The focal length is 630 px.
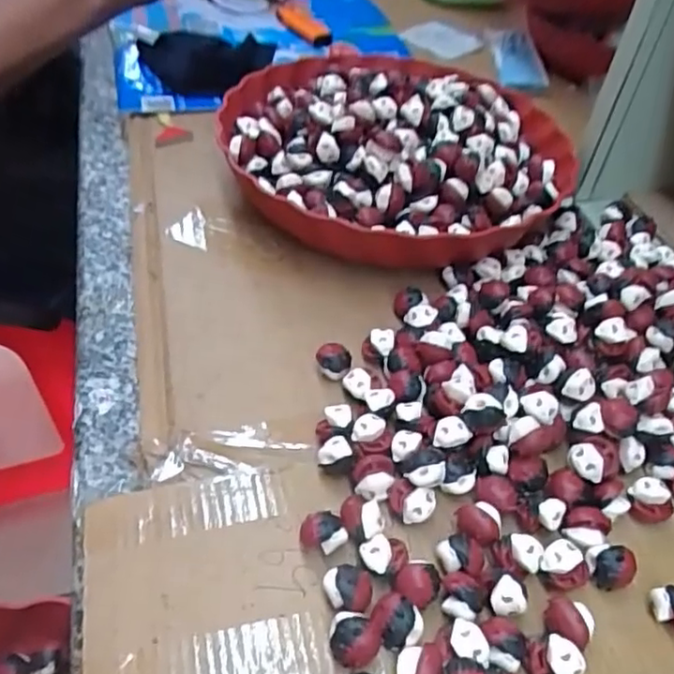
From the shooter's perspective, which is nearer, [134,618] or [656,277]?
[134,618]

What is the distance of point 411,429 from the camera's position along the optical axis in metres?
0.30

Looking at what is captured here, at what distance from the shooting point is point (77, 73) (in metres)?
0.55

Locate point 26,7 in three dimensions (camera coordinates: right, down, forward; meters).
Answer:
(-0.239, -0.255, 0.489)

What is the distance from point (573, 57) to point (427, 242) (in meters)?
0.45

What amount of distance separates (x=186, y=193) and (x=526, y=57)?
0.44 m

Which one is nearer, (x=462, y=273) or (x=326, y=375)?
(x=326, y=375)

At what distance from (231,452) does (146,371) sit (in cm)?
7.3

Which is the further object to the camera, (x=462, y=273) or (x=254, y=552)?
(x=462, y=273)

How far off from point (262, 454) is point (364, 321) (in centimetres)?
11.3

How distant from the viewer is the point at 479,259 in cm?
40.2

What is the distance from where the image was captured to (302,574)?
0.27 m

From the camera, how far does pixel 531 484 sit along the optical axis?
291 mm

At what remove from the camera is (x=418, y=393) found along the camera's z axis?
326mm

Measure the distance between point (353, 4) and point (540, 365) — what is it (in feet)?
1.90

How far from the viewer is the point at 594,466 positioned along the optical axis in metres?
0.29

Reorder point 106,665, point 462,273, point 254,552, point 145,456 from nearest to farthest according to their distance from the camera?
point 106,665, point 254,552, point 145,456, point 462,273

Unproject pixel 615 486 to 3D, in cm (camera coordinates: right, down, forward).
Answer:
(12.7, 6.8, 28.9)

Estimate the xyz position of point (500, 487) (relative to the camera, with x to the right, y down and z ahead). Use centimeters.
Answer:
(7.3, 6.8, 28.4)

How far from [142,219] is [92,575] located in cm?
24.4

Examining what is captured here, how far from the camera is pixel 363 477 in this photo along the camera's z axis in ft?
0.94

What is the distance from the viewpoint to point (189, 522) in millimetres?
277

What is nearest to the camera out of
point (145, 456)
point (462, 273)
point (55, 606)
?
point (145, 456)
